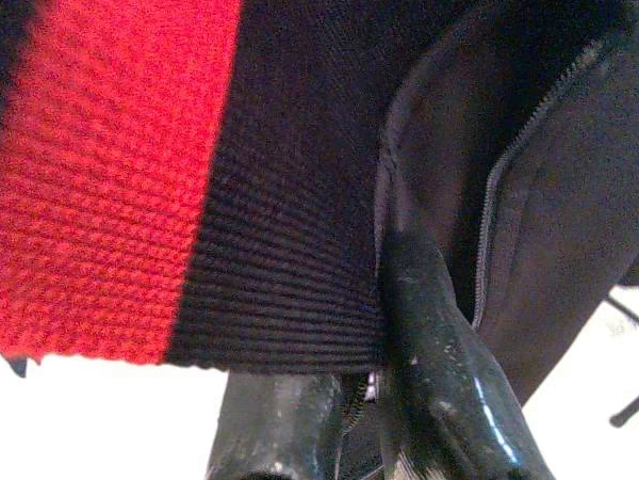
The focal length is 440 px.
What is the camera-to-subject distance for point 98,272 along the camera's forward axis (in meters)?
0.055

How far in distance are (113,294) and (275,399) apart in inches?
0.98

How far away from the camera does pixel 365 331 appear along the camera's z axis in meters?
0.064

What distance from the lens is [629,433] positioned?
810 millimetres

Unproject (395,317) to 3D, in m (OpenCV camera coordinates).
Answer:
(0.012, 0.012, 0.066)

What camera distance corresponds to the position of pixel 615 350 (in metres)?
0.878

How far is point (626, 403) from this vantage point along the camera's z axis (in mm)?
835

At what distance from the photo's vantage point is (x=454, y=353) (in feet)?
0.193

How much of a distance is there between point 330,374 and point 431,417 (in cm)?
1.4

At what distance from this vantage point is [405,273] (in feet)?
0.234

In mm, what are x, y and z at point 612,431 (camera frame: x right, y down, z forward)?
(552, 360, 806)

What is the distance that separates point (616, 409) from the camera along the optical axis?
2.719 feet

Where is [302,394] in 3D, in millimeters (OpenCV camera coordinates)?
(-2, 20, 57)

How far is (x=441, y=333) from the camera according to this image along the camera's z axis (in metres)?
0.061
